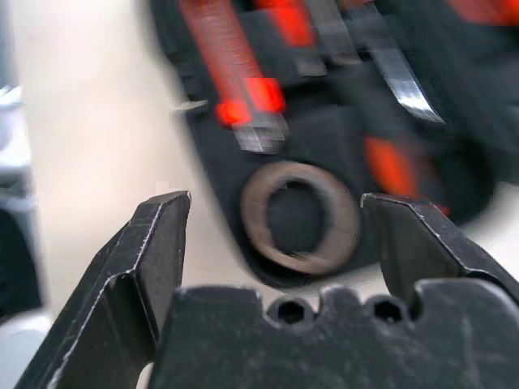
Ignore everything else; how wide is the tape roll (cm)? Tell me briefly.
Around 5.9 centimeters across.
